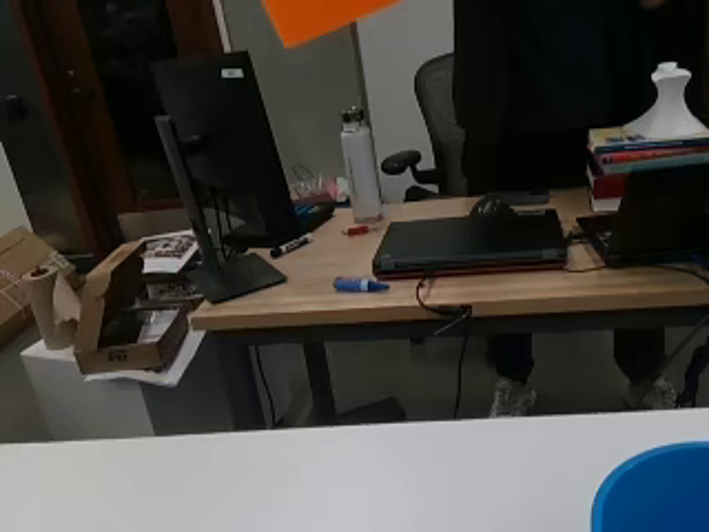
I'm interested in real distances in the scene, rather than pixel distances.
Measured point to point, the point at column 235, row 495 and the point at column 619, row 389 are 74 in apart.
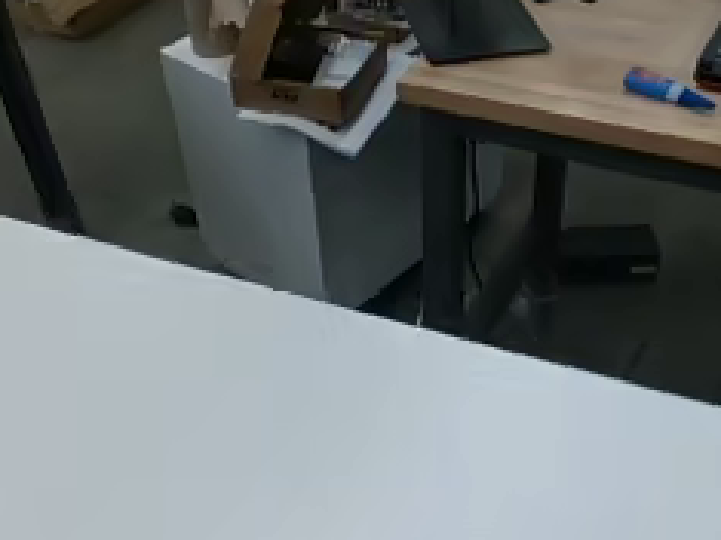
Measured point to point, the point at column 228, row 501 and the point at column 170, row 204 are 72 in apart.
